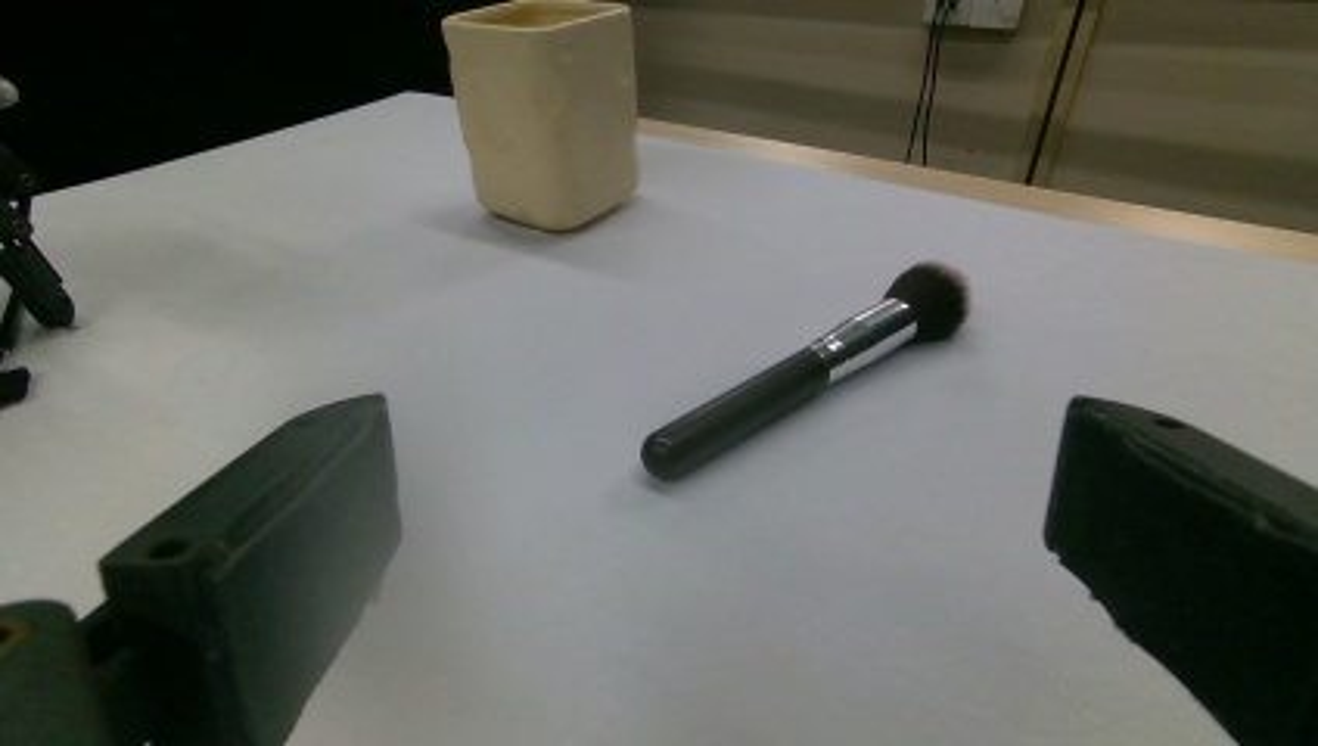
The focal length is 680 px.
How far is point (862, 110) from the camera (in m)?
1.47
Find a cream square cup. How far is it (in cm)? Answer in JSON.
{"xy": [542, 54], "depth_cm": 32.5}
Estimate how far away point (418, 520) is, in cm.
21.6
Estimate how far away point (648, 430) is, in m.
0.25
